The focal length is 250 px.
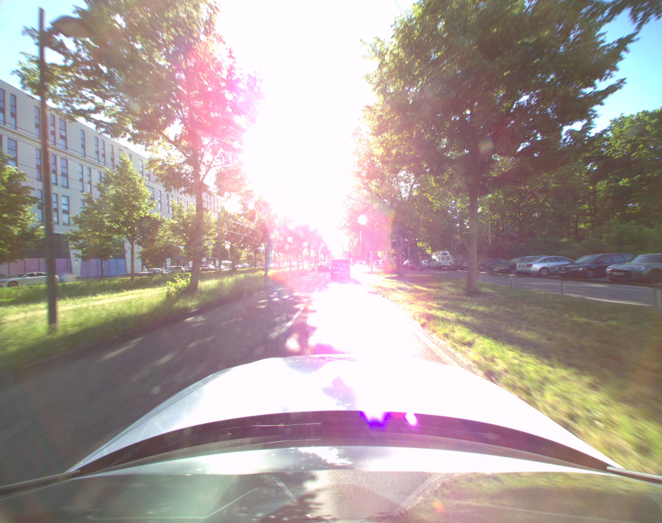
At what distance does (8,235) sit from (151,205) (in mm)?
12015

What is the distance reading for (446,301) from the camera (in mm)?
8224

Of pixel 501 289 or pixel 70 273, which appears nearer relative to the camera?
pixel 501 289

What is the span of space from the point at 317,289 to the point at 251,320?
758 centimetres

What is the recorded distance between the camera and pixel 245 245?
47.3 metres

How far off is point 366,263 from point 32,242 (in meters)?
49.9

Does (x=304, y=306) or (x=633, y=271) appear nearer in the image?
(x=304, y=306)

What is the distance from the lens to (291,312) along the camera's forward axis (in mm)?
7643

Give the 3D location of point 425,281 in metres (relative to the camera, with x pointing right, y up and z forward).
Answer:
(5.25, -1.27, 14.54)

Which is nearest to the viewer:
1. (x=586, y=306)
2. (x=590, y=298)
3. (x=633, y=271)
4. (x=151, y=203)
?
(x=586, y=306)

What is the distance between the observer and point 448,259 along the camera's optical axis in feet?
118

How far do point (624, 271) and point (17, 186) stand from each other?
30863 millimetres

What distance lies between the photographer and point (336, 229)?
1729 inches

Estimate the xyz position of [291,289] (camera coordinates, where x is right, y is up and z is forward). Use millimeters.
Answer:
(-2520, -1655, 14135)

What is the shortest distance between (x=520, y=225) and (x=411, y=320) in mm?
44384

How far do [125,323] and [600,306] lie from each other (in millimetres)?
11454

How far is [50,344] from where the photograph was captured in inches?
162

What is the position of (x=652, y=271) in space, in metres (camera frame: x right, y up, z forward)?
(15.26, -0.54, 11.94)

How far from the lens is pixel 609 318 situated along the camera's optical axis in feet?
17.2

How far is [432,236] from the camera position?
39952 millimetres

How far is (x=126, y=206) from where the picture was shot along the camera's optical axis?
19465 millimetres

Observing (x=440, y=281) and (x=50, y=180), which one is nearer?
(x=50, y=180)

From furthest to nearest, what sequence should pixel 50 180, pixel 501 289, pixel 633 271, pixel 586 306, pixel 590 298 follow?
pixel 633 271
pixel 501 289
pixel 590 298
pixel 586 306
pixel 50 180
